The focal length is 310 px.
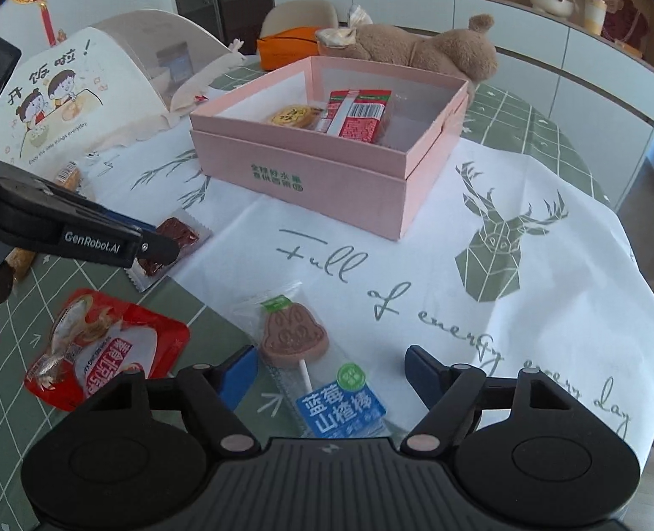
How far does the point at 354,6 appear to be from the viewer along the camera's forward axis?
13.97 inches

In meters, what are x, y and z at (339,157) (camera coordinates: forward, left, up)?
(0.189, -0.008, 0.067)

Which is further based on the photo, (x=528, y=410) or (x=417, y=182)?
(x=417, y=182)

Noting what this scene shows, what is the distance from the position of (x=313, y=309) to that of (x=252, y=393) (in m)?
0.061

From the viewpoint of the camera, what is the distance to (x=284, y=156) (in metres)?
0.212

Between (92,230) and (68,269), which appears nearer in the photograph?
(92,230)

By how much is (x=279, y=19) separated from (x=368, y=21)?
1.020m

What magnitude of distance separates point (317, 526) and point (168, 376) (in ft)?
0.514

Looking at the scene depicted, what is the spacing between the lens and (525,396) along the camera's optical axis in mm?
66

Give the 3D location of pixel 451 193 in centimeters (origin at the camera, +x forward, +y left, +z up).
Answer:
(24.8, -10.5, 6.2)

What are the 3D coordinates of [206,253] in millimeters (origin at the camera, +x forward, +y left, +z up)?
(221, 88, 9)

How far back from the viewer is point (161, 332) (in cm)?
17.1

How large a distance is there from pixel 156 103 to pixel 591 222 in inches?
22.30

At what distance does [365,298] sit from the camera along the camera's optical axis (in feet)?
0.619

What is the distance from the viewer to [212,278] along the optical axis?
0.676ft

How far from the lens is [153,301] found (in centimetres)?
19.7

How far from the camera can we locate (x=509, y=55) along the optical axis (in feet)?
2.602

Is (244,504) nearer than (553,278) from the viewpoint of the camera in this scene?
Yes

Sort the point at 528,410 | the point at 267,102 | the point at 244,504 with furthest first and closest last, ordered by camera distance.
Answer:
the point at 267,102 > the point at 528,410 > the point at 244,504

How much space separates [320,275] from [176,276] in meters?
0.104

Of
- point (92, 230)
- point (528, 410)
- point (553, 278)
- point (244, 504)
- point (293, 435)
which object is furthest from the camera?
point (553, 278)

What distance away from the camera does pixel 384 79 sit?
31.2 cm

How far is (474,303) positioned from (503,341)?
3.1cm
